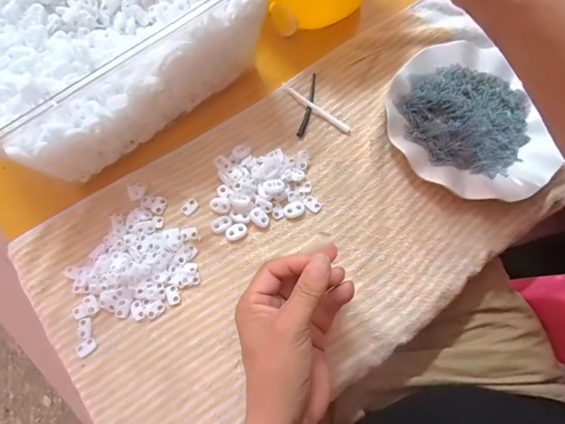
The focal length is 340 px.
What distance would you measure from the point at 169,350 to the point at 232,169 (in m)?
0.189

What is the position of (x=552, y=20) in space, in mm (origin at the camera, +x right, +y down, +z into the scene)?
(173, -124, 239)

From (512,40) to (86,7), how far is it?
0.379 meters

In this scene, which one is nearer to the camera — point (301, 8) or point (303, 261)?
point (303, 261)

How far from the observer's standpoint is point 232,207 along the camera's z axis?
0.353 m

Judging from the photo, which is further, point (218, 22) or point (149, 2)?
point (149, 2)

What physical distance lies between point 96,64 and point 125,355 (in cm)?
27.7

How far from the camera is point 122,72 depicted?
30.4cm

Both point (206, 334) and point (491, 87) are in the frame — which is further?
point (491, 87)

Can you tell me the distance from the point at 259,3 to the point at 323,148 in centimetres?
15.5

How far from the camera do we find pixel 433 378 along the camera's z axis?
37.8 centimetres

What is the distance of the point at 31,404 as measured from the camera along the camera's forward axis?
723mm

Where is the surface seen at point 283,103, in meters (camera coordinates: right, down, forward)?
(0.000, -0.126, 0.401)

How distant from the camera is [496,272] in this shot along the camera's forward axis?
413mm

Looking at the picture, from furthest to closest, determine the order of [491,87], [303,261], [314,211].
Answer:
1. [491,87]
2. [314,211]
3. [303,261]

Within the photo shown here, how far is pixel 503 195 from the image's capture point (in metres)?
0.366

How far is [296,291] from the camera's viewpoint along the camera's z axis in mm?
258

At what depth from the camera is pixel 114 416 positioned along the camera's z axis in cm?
29.3

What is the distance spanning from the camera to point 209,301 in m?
0.331

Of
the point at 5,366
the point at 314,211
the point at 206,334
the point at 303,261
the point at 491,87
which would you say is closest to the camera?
the point at 303,261

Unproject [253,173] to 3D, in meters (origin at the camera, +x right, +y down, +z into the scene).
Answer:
(-0.032, -0.041, 0.363)

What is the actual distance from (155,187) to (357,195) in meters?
0.215

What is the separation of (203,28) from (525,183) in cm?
34.6
